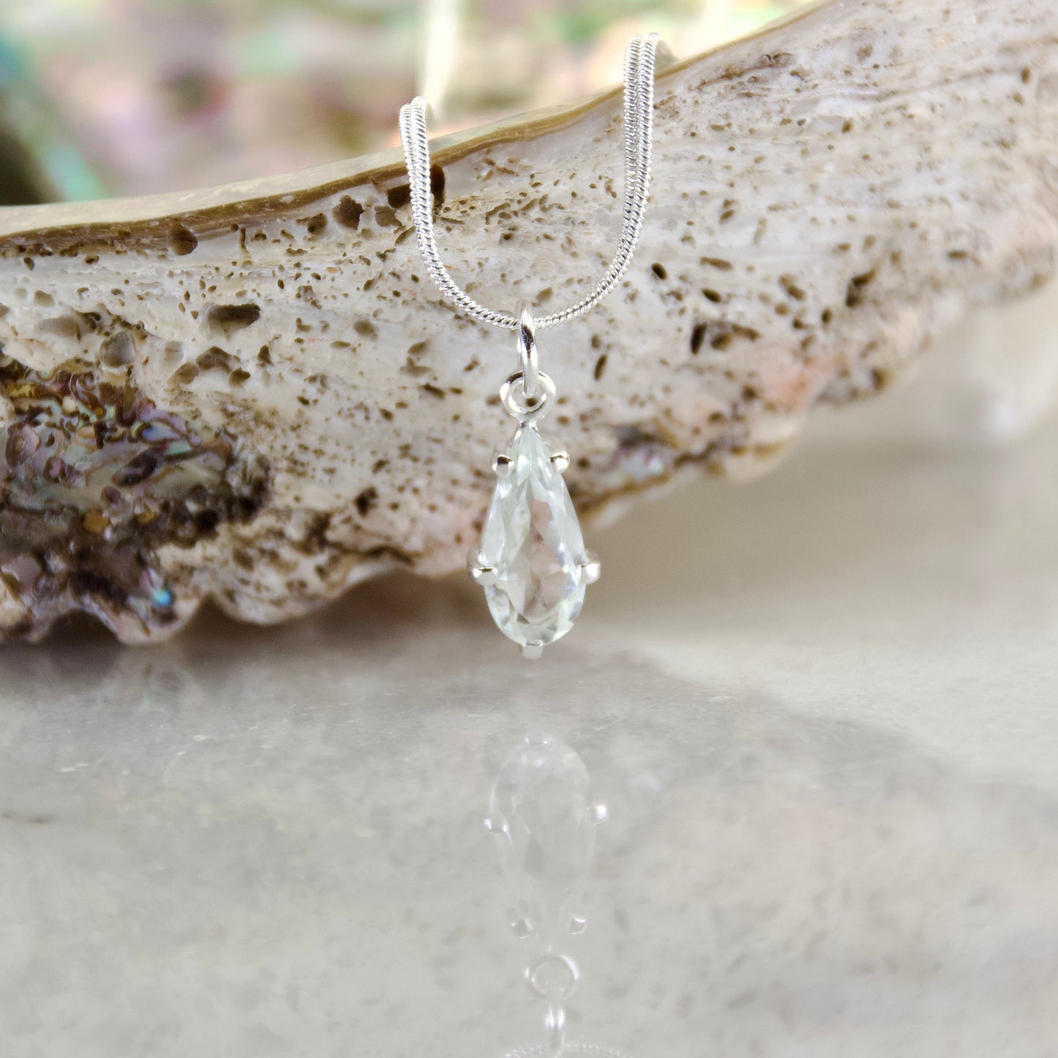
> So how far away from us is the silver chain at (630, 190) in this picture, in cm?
9
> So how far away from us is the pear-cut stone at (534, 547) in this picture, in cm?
9
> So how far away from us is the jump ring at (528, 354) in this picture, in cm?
9
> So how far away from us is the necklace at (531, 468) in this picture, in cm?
9
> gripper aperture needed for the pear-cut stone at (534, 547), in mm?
6
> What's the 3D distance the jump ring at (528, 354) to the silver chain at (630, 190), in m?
0.01
